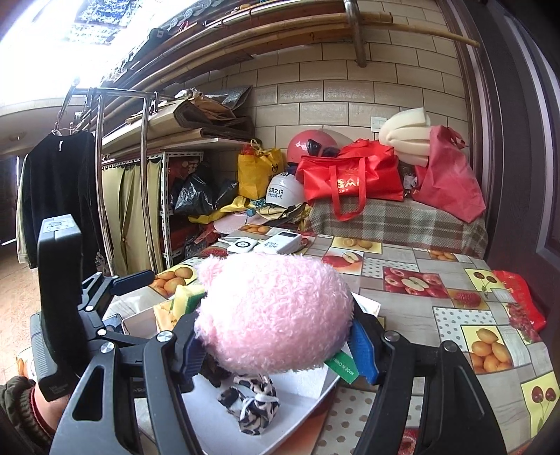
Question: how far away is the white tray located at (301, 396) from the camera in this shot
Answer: Roughly 19 cm.

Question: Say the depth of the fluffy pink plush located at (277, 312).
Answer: Roughly 8 cm.

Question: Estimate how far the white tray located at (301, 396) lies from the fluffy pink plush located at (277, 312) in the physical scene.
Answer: Roughly 19 cm.

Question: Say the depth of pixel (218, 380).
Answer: Roughly 20 cm.

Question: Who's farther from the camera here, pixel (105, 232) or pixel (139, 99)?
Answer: Pixel (139, 99).

